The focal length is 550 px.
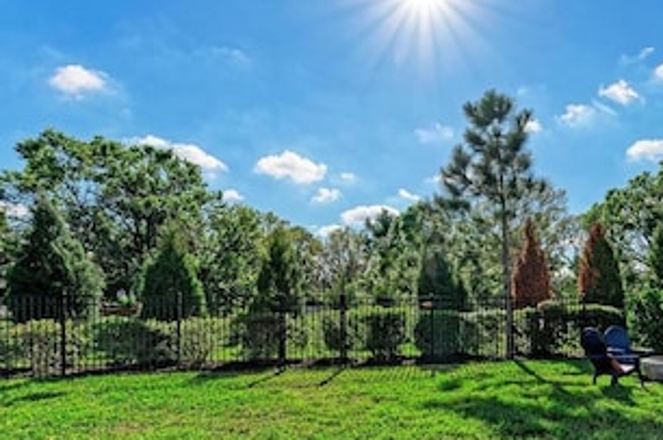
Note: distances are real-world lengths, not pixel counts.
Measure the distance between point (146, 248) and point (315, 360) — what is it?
72.8 feet

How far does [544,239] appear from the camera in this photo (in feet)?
107

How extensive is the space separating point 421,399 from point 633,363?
3.59 m

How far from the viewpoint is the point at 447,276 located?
17.8 meters

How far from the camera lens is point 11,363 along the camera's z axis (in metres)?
11.4

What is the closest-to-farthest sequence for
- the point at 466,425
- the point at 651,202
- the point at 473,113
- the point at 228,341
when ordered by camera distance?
the point at 466,425 < the point at 228,341 < the point at 473,113 < the point at 651,202

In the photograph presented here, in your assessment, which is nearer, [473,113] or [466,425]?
[466,425]

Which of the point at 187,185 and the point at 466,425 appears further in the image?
the point at 187,185

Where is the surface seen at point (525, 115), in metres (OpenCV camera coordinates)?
(6.31, -3.30, 17.60)

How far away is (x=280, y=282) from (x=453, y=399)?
11.7 m

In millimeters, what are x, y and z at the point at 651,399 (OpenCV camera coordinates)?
(4116, 2298, 6303)

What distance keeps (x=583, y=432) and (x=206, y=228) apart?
29.5 m

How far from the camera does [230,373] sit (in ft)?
34.5

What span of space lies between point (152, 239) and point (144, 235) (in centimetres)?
47

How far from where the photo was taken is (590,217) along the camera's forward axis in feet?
111

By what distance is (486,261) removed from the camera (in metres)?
27.5

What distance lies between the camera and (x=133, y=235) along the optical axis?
31719 mm

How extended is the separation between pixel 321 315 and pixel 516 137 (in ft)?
31.5

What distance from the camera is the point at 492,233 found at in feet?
78.6

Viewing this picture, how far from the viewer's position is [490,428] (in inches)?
210

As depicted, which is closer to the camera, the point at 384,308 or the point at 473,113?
the point at 384,308

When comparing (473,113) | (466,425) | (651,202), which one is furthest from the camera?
(651,202)

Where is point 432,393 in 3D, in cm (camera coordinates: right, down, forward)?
(143, 245, 743)
